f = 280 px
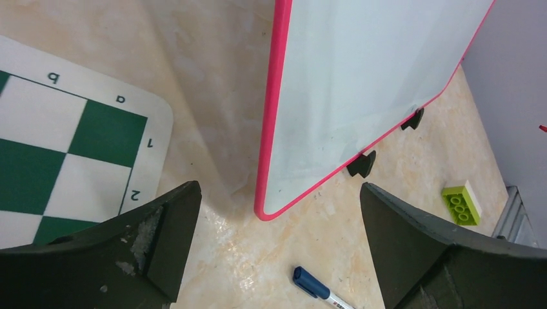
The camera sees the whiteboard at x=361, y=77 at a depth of 20.4 cm.
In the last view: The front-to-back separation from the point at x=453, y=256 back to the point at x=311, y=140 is 12.9 cm.
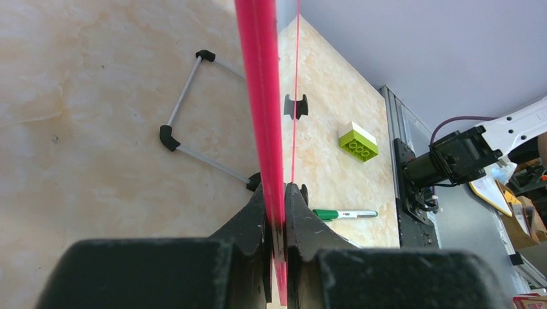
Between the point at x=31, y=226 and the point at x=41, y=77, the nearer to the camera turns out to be the point at x=31, y=226.
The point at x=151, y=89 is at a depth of 27.7 cm.
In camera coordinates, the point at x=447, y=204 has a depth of 65.5 cm.
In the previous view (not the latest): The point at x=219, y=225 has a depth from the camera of 21.4 cm.
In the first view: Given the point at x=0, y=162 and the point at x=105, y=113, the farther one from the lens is the point at x=105, y=113.
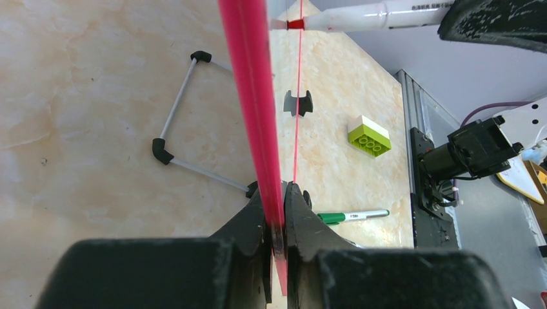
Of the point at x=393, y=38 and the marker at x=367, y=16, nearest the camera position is the marker at x=367, y=16.
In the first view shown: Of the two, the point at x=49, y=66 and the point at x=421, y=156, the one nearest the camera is the point at x=49, y=66.
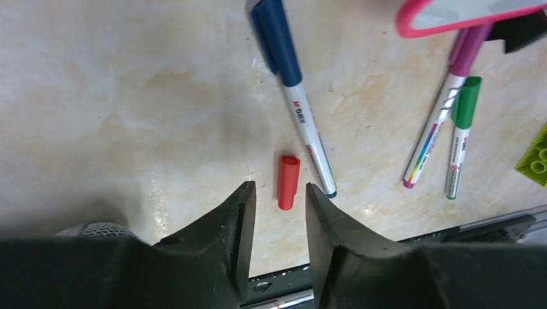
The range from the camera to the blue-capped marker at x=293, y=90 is 13.9 cm.
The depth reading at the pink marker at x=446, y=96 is 18.8 cm.
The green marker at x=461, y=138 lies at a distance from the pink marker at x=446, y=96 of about 5.4 cm.
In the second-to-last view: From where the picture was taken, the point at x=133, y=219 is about 22.0 cm away.
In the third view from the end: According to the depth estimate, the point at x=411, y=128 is 74.9 cm from the camera.
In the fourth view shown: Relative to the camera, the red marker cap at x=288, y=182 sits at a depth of 17.8 cm.
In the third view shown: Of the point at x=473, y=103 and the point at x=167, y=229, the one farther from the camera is the point at x=473, y=103.
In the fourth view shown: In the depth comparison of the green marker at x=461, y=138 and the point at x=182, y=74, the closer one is the point at x=182, y=74.
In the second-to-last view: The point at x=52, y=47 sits 24.1 cm from the camera.
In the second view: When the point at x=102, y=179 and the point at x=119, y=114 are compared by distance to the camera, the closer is the point at x=102, y=179.
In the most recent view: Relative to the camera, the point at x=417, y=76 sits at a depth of 17.7 cm.
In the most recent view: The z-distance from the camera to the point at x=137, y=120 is 12.9 cm.
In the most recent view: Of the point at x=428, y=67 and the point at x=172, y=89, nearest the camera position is the point at x=172, y=89.
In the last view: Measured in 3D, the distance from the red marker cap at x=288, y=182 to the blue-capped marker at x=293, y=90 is 6.3 cm.
